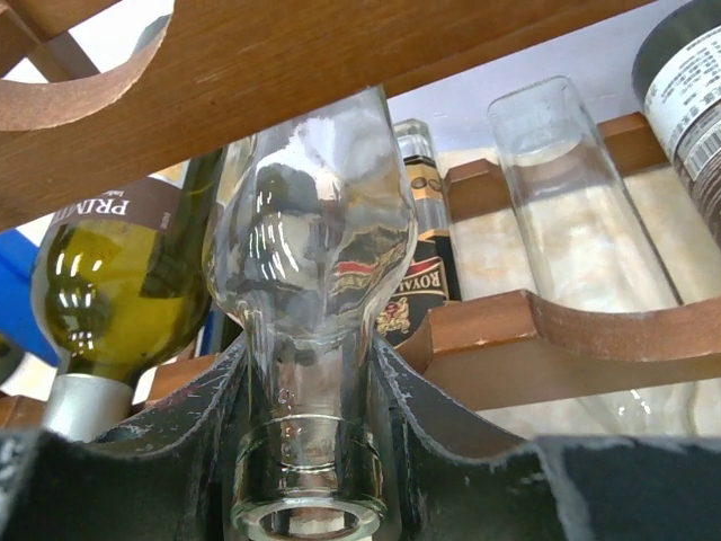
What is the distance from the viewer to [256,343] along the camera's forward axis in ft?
0.38

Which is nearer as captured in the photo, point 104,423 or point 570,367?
point 570,367

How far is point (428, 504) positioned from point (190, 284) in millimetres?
153

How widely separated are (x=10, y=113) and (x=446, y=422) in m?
0.09

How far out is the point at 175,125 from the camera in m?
0.08

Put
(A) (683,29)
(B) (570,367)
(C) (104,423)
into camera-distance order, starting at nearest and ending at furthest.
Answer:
1. (B) (570,367)
2. (C) (104,423)
3. (A) (683,29)

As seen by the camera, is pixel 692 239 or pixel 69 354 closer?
pixel 69 354

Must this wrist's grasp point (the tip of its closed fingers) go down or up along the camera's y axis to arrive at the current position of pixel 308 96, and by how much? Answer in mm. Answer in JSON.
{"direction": "up", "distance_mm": 49}

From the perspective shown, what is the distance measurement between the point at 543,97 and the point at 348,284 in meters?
0.25

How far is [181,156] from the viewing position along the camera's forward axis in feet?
0.28

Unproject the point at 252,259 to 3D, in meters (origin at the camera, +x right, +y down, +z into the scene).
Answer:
(-0.024, -0.002, 0.108)

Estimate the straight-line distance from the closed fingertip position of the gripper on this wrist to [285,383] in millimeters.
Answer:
42

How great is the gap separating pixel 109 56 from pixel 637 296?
519 mm

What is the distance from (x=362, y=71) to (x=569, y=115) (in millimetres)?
256

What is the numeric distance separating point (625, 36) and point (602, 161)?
11.4 cm

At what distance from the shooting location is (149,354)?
0.18m

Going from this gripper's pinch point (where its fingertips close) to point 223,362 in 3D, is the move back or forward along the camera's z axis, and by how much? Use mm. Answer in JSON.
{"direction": "back", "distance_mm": 38}

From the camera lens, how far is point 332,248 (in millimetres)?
109

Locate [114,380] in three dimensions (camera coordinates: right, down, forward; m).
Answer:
(-0.091, 0.040, 0.172)

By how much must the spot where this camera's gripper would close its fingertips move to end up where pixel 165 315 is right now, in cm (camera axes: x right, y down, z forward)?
(-6.1, -0.4, 3.6)

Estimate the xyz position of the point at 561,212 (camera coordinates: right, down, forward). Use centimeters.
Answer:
(10.2, -3.0, 25.6)

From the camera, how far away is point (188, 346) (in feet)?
0.66

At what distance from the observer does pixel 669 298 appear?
215 millimetres

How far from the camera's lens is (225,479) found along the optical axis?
88 mm

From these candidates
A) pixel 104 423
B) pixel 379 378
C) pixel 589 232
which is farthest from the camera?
pixel 589 232

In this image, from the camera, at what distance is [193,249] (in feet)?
0.65
